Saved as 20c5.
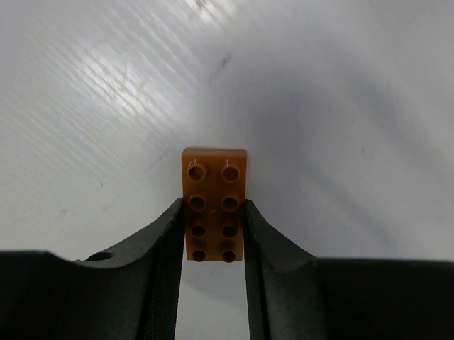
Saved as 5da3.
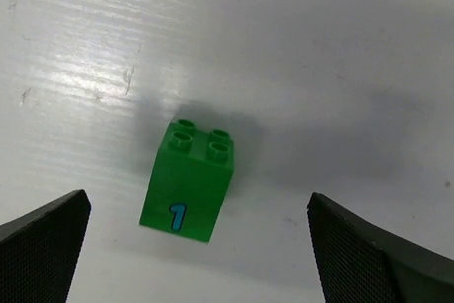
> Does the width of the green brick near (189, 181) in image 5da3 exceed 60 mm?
Nope.
